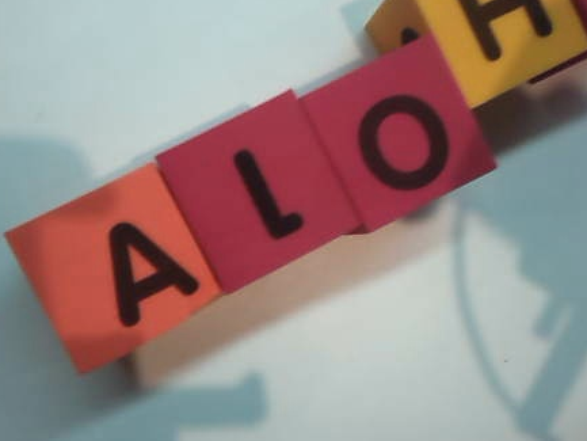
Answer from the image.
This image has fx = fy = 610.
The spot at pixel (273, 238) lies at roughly 20.1 cm from the camera.
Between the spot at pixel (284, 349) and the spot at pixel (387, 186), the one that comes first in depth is the spot at pixel (387, 186).
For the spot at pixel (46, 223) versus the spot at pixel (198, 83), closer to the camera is the spot at pixel (46, 223).
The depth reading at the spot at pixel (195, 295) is 19.7 cm.
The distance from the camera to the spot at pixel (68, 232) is 19.3 cm.
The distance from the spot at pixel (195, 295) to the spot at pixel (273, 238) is 3.1 cm.
